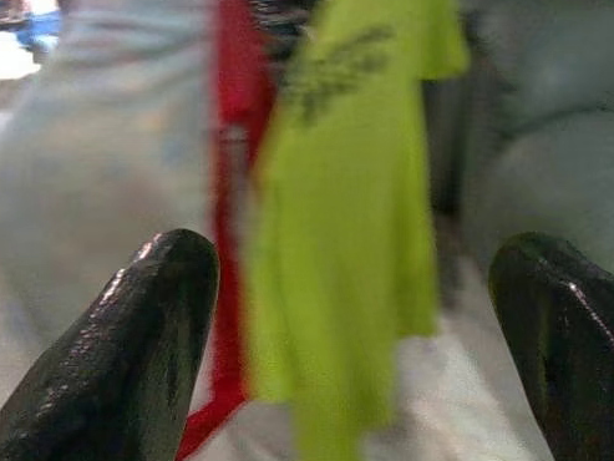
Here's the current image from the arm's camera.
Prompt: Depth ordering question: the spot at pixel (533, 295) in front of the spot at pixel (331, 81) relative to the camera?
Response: Yes

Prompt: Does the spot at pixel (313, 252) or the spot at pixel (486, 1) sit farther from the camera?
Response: The spot at pixel (486, 1)

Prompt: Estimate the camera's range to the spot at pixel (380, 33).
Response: 46 cm

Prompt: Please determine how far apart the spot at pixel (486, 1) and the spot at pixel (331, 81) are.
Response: 66 cm

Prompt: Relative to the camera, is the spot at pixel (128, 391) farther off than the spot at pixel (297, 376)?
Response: No

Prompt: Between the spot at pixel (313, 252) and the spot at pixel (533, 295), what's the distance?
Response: 36 cm

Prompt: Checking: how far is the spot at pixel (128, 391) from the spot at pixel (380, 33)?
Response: 46 cm

